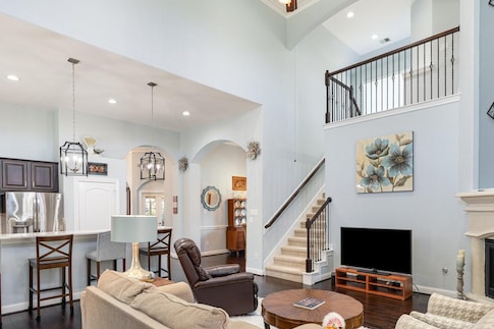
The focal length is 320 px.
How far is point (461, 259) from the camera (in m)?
4.36
